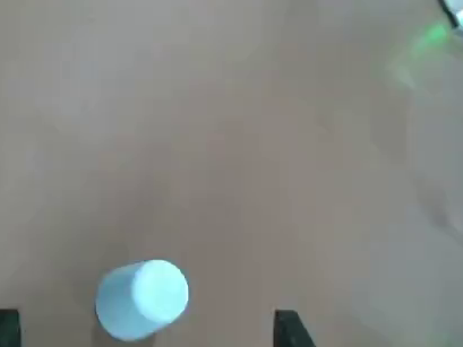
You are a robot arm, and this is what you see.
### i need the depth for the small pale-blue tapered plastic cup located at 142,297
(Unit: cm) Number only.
38.8

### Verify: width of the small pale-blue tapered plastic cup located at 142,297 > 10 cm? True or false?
False.

